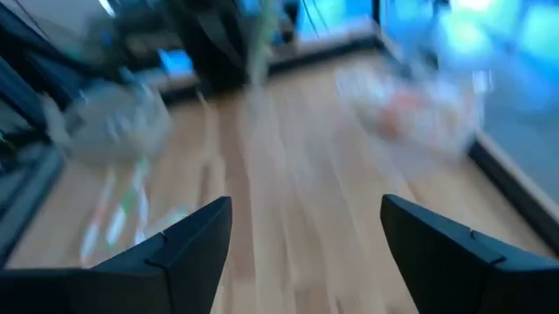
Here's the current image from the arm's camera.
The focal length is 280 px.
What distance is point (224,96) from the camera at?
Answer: The camera's distance to point (224,96) comes out to 663 millimeters.
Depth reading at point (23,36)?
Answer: The distance from the camera to point (23,36) is 529 millimeters.
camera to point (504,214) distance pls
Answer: Point (504,214) appears at a camera distance of 331 millimeters.
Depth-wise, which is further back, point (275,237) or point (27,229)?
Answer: Out of point (275,237) and point (27,229), the one further from the camera is point (27,229).
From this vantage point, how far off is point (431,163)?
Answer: Along the camera's viewing axis, point (431,163) is 387 millimeters out.
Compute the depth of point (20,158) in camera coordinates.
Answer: The camera is separated from point (20,158) by 661 millimeters.
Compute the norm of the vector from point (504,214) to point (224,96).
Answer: The real-world distance between point (504,214) and point (224,96) is approximately 561 millimeters.
